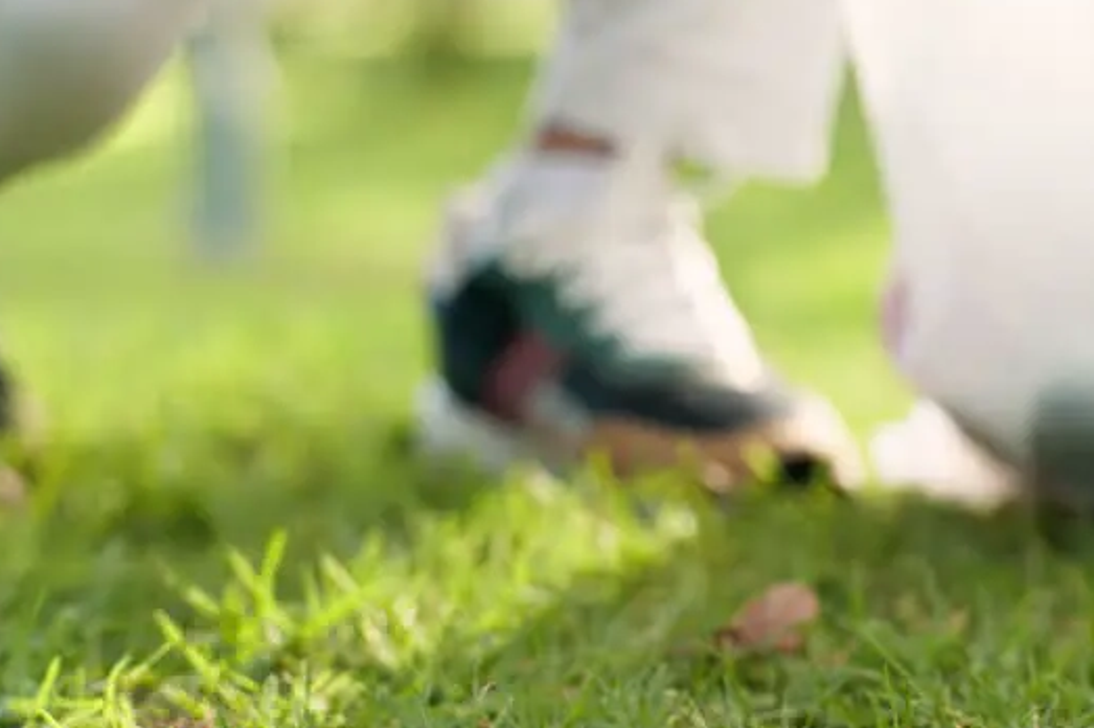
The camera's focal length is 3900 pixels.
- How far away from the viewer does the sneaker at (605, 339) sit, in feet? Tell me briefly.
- Maybe 6.8 feet.
